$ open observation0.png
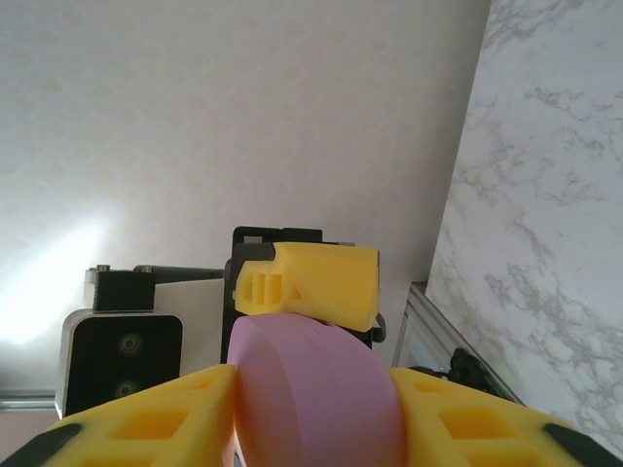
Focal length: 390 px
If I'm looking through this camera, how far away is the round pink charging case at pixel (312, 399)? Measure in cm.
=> about 6.8 cm
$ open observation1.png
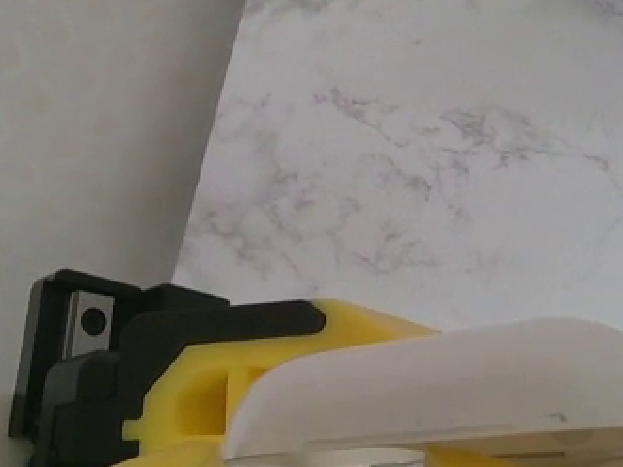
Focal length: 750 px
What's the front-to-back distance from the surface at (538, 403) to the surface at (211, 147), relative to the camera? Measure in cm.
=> about 64.6 cm
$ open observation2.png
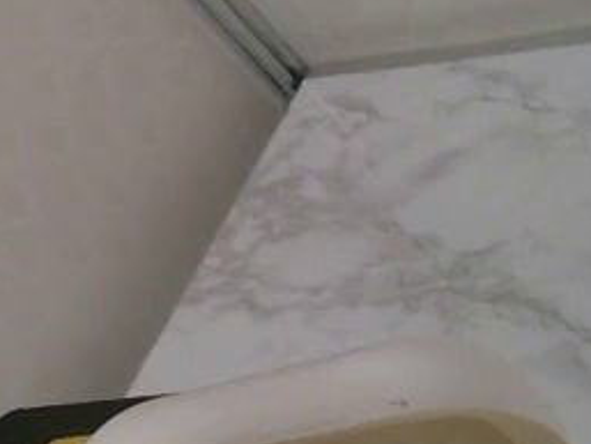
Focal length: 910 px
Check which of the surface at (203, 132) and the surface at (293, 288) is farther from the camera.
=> the surface at (203, 132)
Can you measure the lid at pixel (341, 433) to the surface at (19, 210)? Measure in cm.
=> about 69.5 cm
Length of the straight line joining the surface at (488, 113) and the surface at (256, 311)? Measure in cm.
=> about 23.0 cm
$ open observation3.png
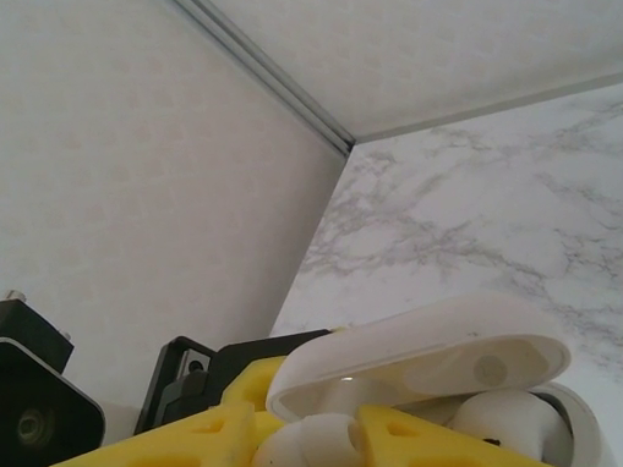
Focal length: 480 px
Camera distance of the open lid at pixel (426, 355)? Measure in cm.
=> about 8.9 cm
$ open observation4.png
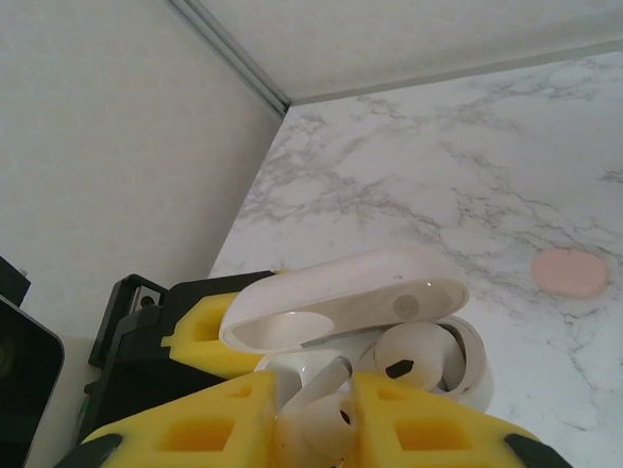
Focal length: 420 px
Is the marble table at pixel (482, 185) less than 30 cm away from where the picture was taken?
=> no
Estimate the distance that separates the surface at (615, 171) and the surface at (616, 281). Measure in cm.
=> about 11.5 cm
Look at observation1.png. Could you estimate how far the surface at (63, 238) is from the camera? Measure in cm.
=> about 71.8 cm
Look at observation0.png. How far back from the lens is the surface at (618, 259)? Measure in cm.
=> about 37.1 cm
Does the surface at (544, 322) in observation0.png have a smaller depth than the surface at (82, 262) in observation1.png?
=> yes
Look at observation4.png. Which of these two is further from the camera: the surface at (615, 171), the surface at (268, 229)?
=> the surface at (268, 229)
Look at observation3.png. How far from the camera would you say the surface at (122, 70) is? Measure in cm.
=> about 67.6 cm
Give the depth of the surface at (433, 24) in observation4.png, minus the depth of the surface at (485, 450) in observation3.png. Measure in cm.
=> 49.6 cm
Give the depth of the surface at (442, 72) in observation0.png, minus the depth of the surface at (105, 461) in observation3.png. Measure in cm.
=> 62.8 cm
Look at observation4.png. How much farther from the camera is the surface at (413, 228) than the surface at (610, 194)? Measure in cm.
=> about 12.1 cm
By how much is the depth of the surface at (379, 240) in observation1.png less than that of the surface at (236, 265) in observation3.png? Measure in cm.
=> 24.1 cm
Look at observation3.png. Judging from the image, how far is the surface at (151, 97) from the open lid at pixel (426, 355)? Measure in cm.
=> about 69.9 cm
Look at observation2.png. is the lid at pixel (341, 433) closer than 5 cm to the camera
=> no
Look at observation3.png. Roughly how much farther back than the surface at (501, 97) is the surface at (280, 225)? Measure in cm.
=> about 18.5 cm
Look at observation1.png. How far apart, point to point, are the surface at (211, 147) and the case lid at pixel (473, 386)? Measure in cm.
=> about 66.0 cm
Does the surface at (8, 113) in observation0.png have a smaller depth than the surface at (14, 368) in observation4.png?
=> no
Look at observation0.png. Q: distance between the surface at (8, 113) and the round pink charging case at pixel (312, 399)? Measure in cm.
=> about 74.4 cm
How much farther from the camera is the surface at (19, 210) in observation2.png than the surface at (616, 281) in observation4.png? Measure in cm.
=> 38.1 cm
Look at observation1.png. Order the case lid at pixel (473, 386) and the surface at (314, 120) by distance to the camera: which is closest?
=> the case lid at pixel (473, 386)
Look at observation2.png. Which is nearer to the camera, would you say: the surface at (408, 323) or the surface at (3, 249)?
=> the surface at (408, 323)
